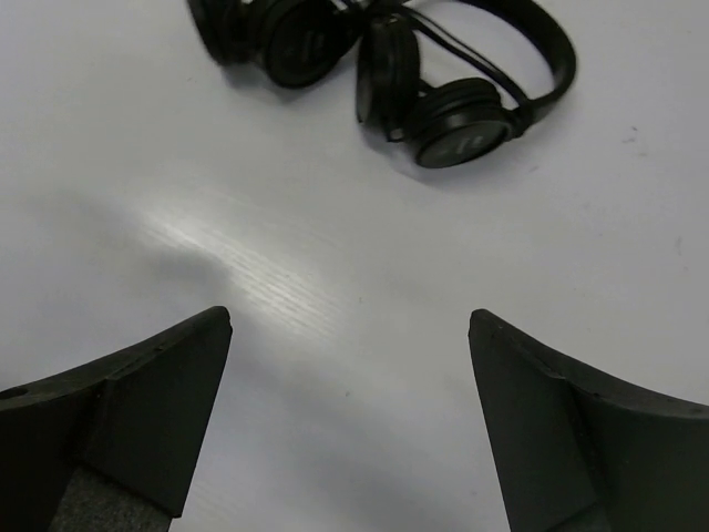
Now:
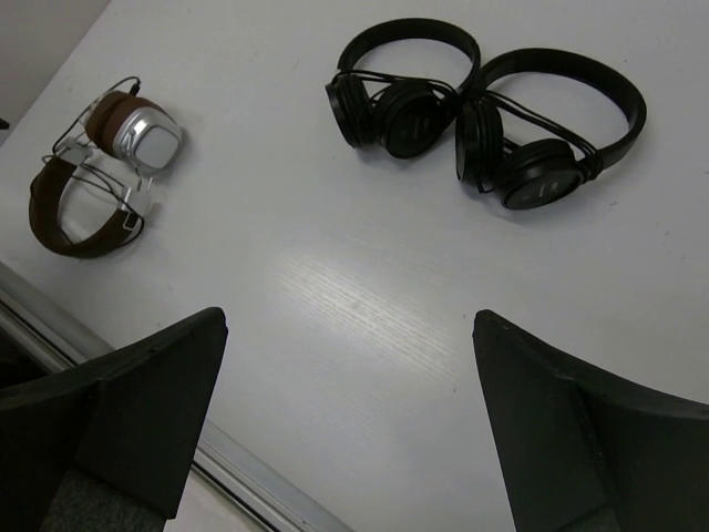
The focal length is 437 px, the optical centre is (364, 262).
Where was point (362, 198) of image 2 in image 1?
[230, 138]
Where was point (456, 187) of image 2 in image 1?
[355, 134]
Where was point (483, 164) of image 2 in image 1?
[393, 104]
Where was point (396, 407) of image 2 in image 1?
[270, 418]
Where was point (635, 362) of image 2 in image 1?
hidden
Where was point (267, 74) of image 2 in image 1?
out of view
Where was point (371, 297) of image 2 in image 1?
[239, 273]
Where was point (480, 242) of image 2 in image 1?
[382, 205]
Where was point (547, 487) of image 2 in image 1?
on the gripper
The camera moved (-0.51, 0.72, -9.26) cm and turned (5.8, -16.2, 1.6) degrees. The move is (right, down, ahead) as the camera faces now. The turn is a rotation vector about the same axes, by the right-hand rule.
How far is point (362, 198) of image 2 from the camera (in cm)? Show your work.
In image 1: (230, 138)
Lens distortion: small
With the camera's turn undone = (230, 138) rotated by (-5.8, 16.2, -1.6) degrees = (357, 191)
Shift in y = 191 − 198 = -7 px, too small to triangulate
Depth by eye ≈ 43.4 cm
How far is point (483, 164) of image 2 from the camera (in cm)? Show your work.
In image 1: (393, 104)
Lens distortion: small
With the camera's turn undone = (393, 104) rotated by (-5.8, 16.2, -1.6) degrees = (516, 142)
Shift in x = 516 − 483 = 33 px
Pixels from centre = 516 − 364 = 152 px
Depth = (focal length × move right − pixels from centre × move ahead) / shift = (437 × (-0.51) − 152 × (-9.26)) / 33 = (-222.87 − (-1407.52)) / 33 = 1184.65 / 33 = 35.9 cm
